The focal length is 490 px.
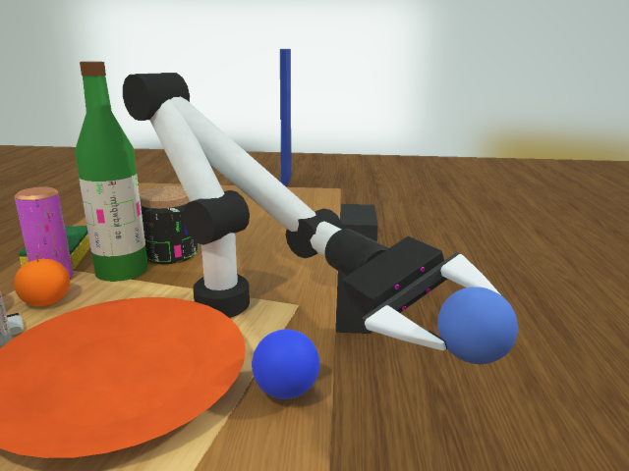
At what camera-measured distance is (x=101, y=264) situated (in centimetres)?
70.1

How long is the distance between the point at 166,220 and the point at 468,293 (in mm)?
488

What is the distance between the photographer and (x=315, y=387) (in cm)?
49.8

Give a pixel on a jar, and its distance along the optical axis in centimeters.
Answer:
(166,225), 74.3 centimeters

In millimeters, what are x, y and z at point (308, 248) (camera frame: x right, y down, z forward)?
(-8, 18, 644)

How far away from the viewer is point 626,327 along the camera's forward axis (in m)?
1.904

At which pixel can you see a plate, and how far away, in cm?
(114, 375), 50.1 cm

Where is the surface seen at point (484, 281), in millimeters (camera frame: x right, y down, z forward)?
(162, 44, 463)

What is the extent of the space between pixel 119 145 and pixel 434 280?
0.449 m

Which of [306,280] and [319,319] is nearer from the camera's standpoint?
[319,319]

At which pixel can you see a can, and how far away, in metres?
[43,226], 0.658 metres

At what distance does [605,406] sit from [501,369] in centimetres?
31.0

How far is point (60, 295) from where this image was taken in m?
0.633

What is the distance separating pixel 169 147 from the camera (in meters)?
0.584

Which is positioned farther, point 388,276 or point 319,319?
point 319,319

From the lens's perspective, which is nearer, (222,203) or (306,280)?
(222,203)

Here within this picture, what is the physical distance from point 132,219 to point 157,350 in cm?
23.1

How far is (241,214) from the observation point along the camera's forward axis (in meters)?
0.595

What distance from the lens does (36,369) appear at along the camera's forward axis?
0.504 m

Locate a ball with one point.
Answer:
(285, 364)

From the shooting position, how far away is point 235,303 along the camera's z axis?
2.006ft
